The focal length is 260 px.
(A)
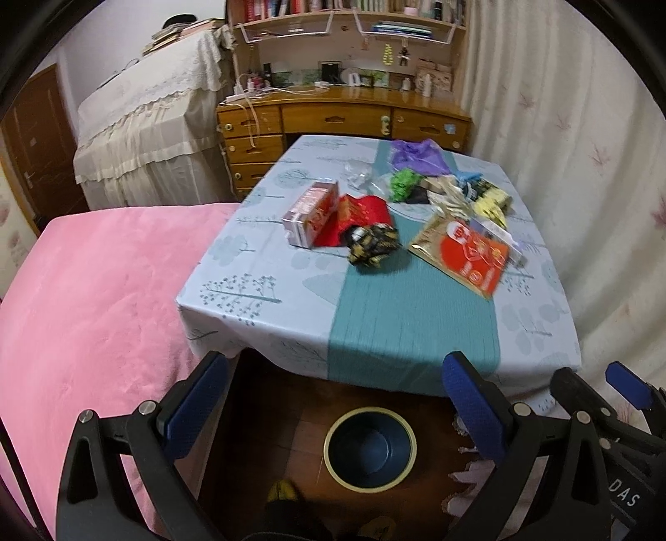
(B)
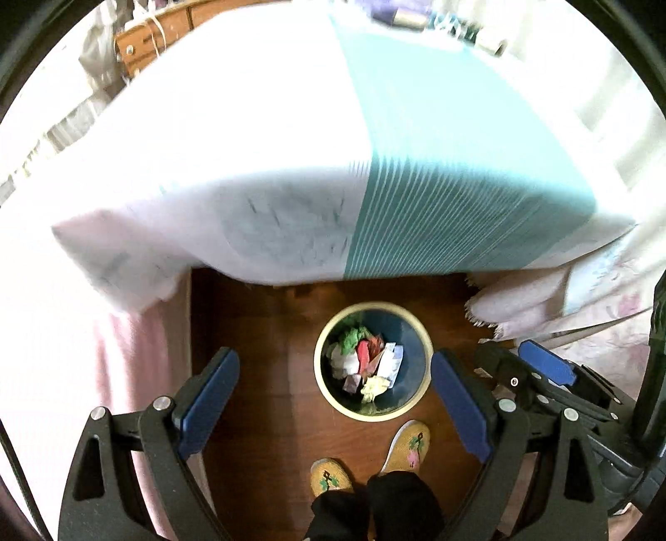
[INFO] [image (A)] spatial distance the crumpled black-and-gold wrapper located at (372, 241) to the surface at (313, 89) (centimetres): 120
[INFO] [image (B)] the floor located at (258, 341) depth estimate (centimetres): 70
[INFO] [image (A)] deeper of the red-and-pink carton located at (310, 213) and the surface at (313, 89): surface at (313, 89)
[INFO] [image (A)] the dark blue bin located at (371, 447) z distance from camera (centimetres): 73
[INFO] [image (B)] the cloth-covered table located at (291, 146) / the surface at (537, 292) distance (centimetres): 54
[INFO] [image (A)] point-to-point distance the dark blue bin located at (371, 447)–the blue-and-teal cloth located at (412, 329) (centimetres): 66
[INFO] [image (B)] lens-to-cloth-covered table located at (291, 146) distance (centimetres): 11
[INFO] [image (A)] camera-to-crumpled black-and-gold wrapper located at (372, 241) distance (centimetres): 33
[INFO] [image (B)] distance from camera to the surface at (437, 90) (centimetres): 14
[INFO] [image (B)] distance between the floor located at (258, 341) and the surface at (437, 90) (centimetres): 70
